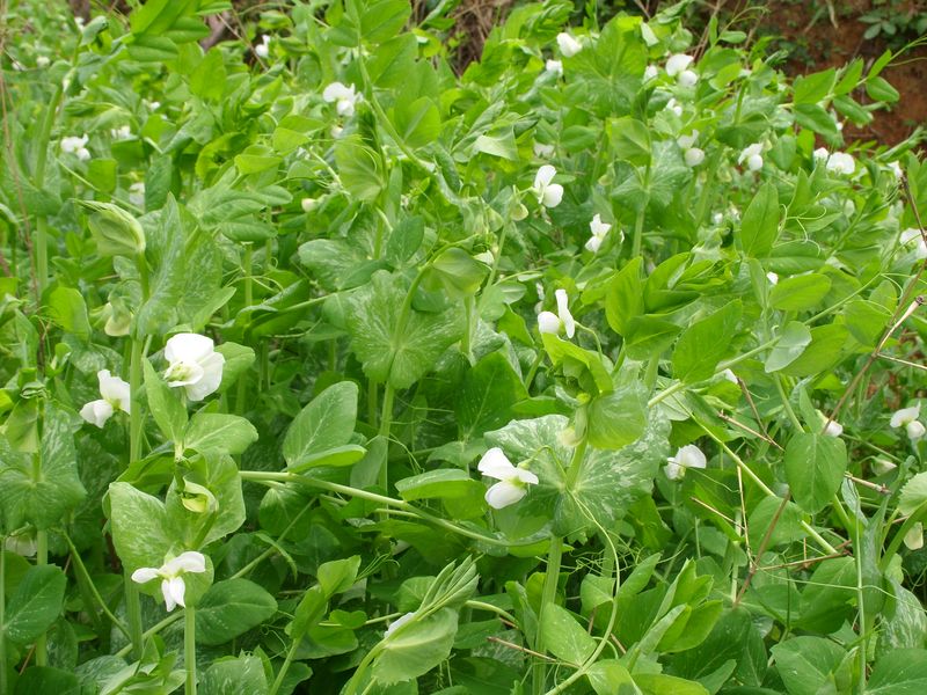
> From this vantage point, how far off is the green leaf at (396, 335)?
70.5 cm
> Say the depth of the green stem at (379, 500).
64.8 cm
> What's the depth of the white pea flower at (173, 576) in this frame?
58.0 cm
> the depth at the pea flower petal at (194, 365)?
61.3 cm
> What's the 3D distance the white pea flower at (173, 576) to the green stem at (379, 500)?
10.5 cm
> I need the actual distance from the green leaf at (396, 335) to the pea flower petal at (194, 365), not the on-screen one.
12.2 cm
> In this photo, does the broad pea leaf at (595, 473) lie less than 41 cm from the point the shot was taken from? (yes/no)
no
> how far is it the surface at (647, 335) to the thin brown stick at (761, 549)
11.6 cm
